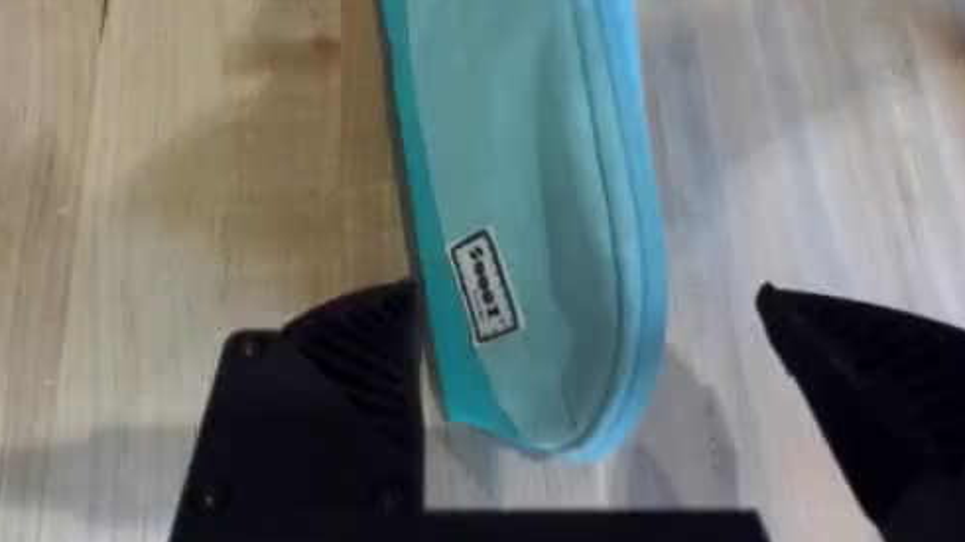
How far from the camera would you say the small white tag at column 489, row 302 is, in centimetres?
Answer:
around 22.7 centimetres
